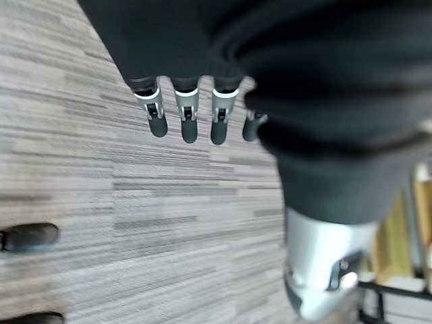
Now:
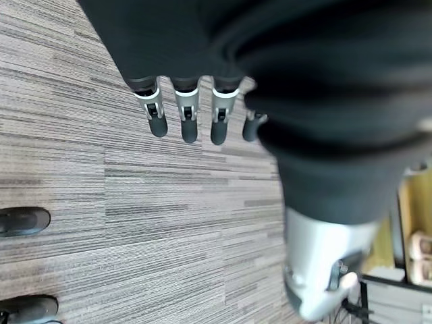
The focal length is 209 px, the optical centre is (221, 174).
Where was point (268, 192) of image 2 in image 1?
[278, 201]
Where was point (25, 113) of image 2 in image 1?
[37, 131]
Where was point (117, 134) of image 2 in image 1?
[126, 148]
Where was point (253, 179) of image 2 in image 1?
[262, 189]
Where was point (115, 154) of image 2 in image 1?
[124, 168]
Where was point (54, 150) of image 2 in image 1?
[64, 166]
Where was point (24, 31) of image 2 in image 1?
[37, 53]
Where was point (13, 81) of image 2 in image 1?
[26, 101]
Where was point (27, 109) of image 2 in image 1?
[39, 127]
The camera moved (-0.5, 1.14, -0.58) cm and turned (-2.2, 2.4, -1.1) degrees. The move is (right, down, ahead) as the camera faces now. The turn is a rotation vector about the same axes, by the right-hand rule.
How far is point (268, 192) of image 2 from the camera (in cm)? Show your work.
Match in image 1: (278, 201)
Lens distortion: small
With the camera's turn undone = (278, 201) rotated by (2.2, -2.4, 1.1) degrees = (268, 194)
Parallax in y = 194 - 192 = 2 px, too small to triangulate
Depth: about 104.4 cm
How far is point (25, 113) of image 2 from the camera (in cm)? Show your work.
Match in image 1: (37, 131)
Lens distortion: small
With the camera's turn undone = (37, 131) rotated by (2.2, -2.4, 1.1) degrees = (20, 117)
Parallax in x = 20 - 25 = -5 px, too small to triangulate
Depth: about 48.3 cm
